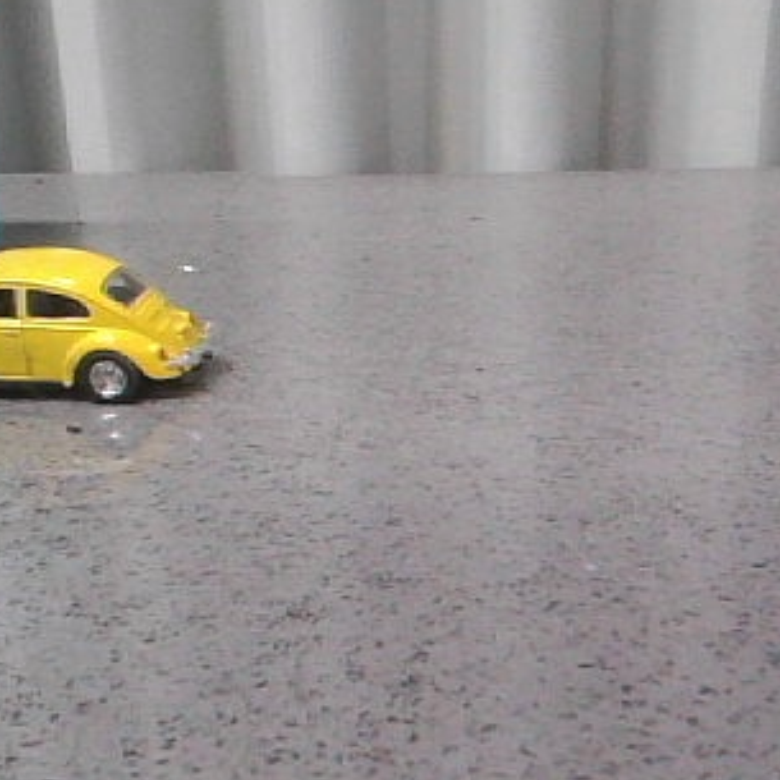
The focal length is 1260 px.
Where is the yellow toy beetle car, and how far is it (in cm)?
(83, 318), 37.9 cm
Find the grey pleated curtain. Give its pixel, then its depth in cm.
(139, 16), 71.4 cm
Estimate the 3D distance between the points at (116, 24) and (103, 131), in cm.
5.9
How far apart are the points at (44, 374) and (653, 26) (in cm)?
50.0
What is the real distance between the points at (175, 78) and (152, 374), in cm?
41.5
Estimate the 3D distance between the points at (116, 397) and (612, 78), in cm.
50.4
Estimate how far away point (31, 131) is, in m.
0.811
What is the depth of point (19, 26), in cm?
79.1
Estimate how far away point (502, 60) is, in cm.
69.8
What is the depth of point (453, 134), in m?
0.793
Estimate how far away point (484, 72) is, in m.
0.715
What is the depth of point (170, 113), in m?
0.745
